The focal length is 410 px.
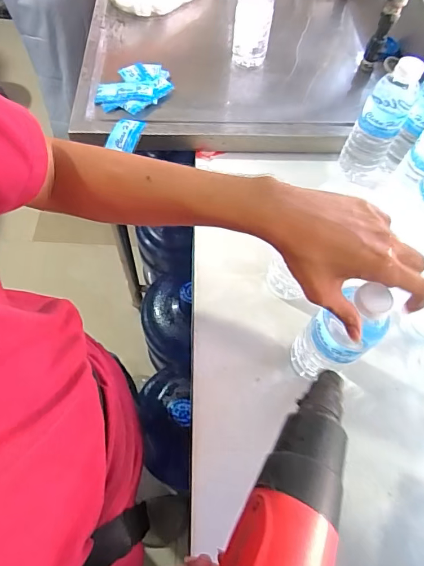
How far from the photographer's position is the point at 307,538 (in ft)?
0.994

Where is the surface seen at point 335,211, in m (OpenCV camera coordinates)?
(0.096, -0.059, 0.326)

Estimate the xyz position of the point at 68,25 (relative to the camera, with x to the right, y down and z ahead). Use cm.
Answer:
(-36.7, -66.0, 96.1)

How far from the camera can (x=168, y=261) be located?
112.5 cm

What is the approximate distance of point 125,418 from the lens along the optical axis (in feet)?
1.517

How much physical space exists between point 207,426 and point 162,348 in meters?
0.529

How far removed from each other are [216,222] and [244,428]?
282mm

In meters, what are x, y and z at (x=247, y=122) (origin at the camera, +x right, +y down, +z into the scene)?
(0.060, -0.274, 0.672)

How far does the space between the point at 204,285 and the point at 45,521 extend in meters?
0.341

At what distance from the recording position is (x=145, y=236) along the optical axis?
1159 millimetres

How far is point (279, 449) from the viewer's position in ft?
1.158

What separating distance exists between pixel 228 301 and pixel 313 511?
29.7 cm

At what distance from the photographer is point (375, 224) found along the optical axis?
333mm

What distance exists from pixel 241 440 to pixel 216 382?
0.070m

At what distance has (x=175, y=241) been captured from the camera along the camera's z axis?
3.721ft

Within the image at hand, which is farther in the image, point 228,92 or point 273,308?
point 228,92

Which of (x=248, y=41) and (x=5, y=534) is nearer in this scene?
(x=5, y=534)

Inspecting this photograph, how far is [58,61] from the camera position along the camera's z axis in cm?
104.8

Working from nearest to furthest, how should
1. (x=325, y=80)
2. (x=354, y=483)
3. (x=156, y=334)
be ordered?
1. (x=354, y=483)
2. (x=325, y=80)
3. (x=156, y=334)

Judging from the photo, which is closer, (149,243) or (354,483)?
(354,483)

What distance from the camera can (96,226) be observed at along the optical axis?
1515mm

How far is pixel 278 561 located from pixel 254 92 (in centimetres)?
66.4

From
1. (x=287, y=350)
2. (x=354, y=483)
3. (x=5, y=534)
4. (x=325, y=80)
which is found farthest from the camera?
(x=325, y=80)
